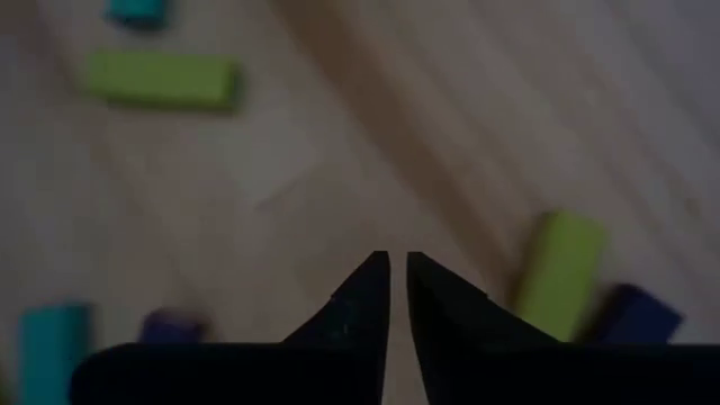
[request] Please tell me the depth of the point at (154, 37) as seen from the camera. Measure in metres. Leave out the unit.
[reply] 0.195
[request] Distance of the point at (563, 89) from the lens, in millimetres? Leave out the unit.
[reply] 181
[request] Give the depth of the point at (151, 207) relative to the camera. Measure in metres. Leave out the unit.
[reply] 0.186
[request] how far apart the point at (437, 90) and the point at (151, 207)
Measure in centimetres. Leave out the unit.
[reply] 15.8
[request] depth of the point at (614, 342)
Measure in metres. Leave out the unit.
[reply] 0.154
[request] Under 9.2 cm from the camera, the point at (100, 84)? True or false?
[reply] False.
